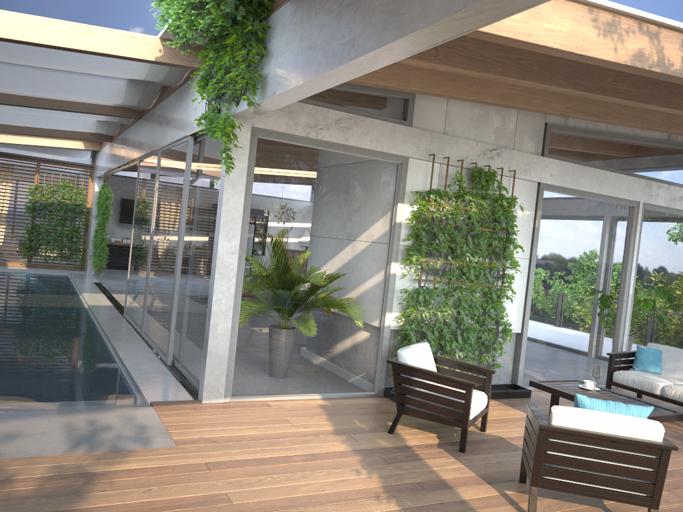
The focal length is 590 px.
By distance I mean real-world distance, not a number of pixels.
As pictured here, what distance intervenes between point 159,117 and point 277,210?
153 inches

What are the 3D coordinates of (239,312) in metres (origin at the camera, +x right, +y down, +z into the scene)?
(-0.98, 0.54, 5.70)

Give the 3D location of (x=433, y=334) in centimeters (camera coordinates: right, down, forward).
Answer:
(104, 88, 665)

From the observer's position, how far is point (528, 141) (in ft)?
24.0

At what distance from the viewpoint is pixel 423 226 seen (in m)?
6.37

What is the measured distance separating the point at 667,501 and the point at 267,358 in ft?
11.8

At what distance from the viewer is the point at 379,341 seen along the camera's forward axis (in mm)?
6520

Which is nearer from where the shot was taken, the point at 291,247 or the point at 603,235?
the point at 291,247

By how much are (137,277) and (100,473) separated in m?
5.84

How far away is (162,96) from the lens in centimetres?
876

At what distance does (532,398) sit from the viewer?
283 inches

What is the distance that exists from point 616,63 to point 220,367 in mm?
4318

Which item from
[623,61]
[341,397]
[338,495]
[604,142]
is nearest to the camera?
[338,495]

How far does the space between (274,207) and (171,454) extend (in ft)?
8.33

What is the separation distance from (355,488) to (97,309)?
26.2 ft

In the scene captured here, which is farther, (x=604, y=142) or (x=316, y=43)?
(x=604, y=142)

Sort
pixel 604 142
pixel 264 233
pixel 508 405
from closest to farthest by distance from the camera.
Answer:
pixel 264 233 < pixel 508 405 < pixel 604 142

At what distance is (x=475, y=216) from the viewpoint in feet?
22.1

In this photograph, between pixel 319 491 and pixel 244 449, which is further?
pixel 244 449

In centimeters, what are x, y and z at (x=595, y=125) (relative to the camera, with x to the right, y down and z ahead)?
(337, -174, 785)

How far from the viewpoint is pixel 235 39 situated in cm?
484

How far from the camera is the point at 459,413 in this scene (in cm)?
498

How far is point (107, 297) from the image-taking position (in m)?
12.3
